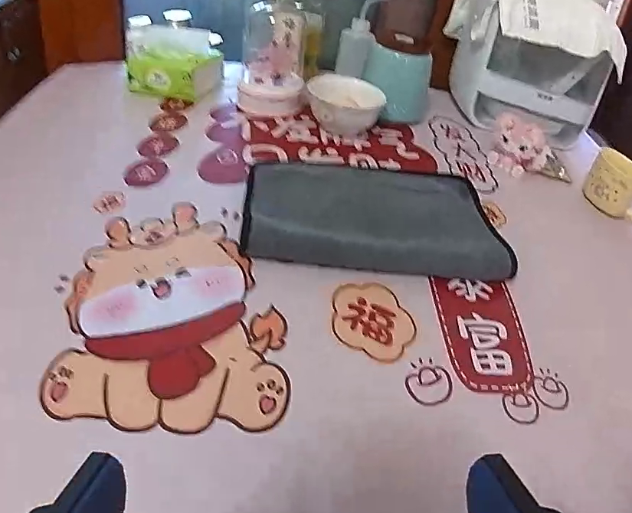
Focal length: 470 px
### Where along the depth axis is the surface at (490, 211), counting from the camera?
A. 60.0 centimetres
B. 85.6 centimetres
A

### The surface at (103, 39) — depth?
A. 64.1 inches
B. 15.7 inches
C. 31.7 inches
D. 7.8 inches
C

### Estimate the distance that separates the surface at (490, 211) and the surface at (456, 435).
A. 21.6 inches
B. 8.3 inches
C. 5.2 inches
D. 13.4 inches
D

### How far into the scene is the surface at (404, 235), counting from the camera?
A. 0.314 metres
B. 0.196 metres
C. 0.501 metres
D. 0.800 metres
C

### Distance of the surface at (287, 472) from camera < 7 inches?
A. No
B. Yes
A

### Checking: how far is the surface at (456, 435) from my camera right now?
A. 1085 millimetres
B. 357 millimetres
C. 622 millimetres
B

